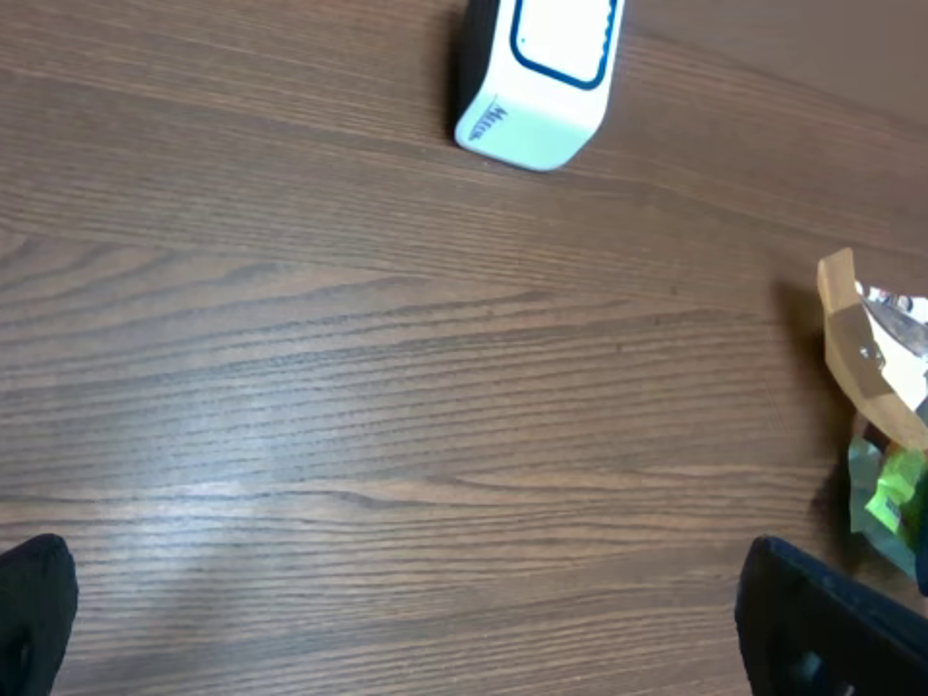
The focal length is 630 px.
How far is the white scanner at (538, 49) beyond where the jaws currently end, along the gripper axis?
A. 72 centimetres B. 35 centimetres C. 50 centimetres D. 104 centimetres
B
Which way, and how far, should the hand shift sideways to be centered on the white scanner at (538, 49)?
A. 8 centimetres right B. 8 centimetres left
A
In the wrist cam, what up/down offset separates the end effector's pointing axis from the white scanner at (538, 49)?
A. 7 centimetres up B. 7 centimetres down
A
